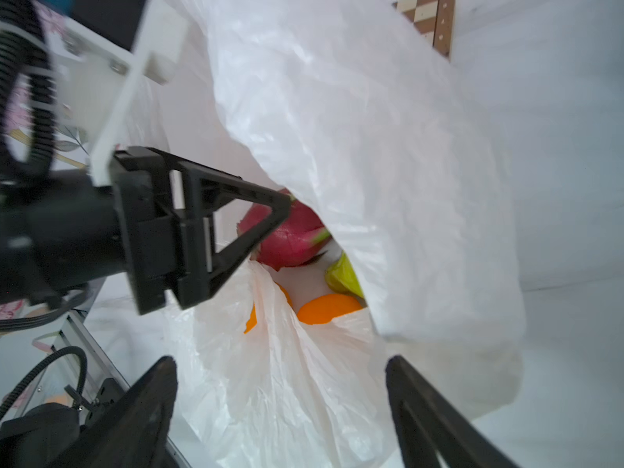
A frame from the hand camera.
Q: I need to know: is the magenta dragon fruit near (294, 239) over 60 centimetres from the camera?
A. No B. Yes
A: A. No
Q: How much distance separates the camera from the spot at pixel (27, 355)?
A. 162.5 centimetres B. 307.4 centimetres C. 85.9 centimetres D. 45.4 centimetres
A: D. 45.4 centimetres
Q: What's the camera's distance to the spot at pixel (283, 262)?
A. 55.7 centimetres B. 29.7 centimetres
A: B. 29.7 centimetres
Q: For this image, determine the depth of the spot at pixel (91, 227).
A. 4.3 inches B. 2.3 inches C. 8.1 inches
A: A. 4.3 inches
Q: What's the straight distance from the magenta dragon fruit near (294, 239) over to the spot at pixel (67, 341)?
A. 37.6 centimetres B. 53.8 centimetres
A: B. 53.8 centimetres
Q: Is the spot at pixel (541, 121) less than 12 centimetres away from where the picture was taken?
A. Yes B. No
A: B. No
